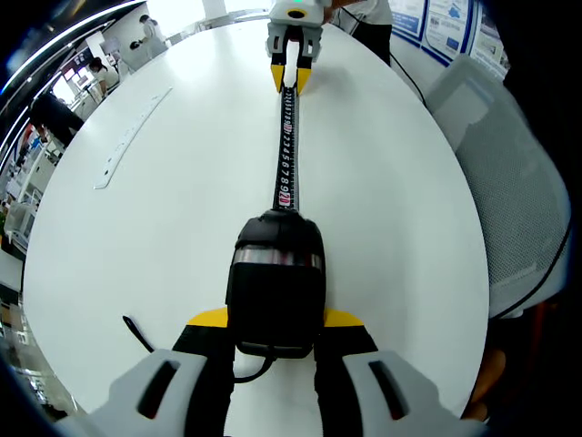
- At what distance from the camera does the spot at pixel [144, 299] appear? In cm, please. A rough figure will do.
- 15cm
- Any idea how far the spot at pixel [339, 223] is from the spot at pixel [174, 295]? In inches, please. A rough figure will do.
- 7in
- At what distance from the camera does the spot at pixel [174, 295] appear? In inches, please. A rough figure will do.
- 6in
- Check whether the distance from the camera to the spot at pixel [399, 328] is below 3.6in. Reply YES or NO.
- NO
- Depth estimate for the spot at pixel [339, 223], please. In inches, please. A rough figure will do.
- 7in
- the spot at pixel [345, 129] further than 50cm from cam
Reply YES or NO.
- NO
